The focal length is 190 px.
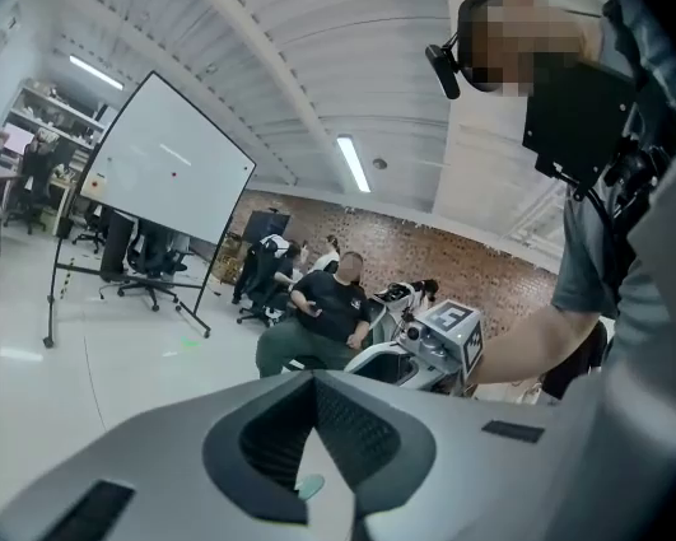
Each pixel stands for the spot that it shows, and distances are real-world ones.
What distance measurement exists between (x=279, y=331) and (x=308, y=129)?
2.732 metres

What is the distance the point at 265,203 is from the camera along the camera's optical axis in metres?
4.721

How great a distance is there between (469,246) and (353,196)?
2.483 m

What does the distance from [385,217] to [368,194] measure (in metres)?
0.655

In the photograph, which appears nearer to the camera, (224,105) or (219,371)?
(219,371)

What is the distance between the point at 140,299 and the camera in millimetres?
1391

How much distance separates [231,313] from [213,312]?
29.5 centimetres

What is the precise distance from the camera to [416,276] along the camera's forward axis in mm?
3348

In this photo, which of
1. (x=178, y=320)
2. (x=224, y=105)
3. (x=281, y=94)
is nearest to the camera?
(x=178, y=320)

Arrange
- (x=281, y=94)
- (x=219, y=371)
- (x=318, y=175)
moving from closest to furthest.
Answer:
(x=219, y=371) < (x=281, y=94) < (x=318, y=175)

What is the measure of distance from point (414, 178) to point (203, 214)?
125.17 inches

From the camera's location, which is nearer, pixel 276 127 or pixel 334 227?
pixel 276 127

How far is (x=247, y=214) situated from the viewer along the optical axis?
4.833 meters

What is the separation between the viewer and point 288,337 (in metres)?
1.167

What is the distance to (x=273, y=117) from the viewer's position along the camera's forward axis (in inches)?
100.68

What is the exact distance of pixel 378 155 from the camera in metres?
2.836

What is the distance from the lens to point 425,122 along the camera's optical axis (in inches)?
73.96

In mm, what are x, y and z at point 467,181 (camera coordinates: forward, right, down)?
(2520, 1985, -1321)

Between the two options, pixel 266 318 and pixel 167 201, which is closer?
pixel 167 201

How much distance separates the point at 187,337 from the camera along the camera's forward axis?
136.3cm

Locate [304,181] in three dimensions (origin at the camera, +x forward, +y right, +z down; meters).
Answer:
(4.546, -0.801, -2.261)

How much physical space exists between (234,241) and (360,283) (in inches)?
131.51

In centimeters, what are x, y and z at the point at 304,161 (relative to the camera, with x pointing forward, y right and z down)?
(368.7, -65.5, -231.6)
